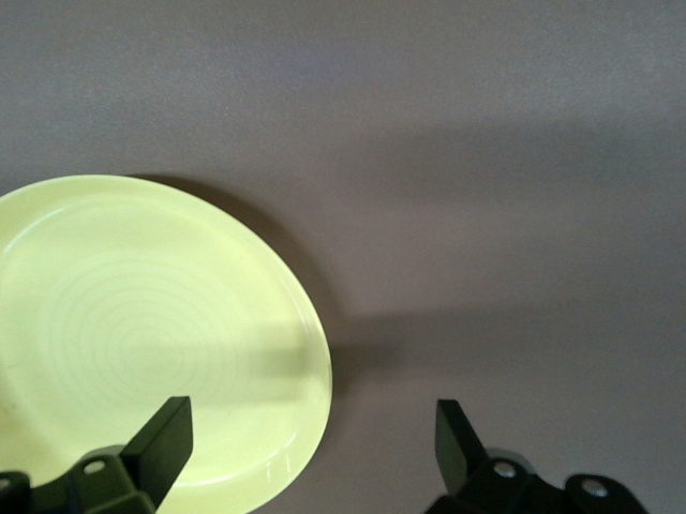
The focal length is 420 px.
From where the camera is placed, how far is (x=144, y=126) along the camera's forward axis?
0.173m

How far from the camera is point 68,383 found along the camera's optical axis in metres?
0.205

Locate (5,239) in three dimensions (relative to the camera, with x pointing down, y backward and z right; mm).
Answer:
(-8, -179, -148)

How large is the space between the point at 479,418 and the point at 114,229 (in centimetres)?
19.6

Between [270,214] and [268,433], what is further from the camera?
[268,433]

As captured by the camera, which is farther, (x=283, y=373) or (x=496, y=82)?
(x=283, y=373)

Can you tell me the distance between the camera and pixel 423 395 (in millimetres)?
208

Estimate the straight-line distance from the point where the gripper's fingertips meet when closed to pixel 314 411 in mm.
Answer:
39

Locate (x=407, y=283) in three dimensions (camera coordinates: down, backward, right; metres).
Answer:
(0.011, -0.191, 0.028)

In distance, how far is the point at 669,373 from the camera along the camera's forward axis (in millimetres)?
201

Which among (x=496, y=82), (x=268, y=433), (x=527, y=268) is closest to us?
(x=496, y=82)

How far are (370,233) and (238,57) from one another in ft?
0.296

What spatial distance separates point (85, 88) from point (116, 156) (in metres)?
0.029

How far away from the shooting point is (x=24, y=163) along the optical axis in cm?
17.9

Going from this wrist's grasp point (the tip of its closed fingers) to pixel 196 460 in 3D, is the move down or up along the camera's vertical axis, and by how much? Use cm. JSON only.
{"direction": "down", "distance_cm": 4.7}

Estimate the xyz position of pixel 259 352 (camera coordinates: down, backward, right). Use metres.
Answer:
(0.045, -0.197, -0.041)

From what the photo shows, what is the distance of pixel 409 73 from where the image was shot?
16.5cm

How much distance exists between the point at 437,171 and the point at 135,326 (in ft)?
0.512

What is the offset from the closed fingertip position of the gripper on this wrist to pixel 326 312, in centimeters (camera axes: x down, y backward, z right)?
(-3.5, -3.2, 0.2)

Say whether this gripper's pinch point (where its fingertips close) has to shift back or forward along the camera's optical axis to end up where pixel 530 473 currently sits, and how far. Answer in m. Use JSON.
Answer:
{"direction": "back", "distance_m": 0.060}

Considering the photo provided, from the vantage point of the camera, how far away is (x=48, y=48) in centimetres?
16.5

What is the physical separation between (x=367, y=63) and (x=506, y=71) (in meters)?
0.056

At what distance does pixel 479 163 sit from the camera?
0.175 m

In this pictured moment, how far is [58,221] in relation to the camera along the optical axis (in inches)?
7.01

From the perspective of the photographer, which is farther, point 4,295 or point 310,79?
point 4,295

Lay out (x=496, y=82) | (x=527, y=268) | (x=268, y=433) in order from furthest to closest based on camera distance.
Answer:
1. (x=268, y=433)
2. (x=527, y=268)
3. (x=496, y=82)

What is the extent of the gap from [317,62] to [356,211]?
0.204ft
